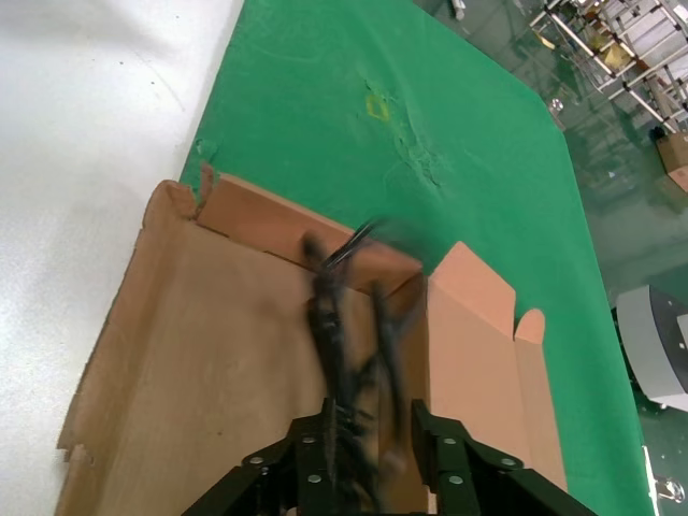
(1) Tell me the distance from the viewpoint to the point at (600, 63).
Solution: 3.78 metres
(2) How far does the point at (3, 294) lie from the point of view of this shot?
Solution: 0.23 metres
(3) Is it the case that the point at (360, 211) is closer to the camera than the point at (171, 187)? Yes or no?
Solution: no
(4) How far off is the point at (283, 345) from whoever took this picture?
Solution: 0.30 metres
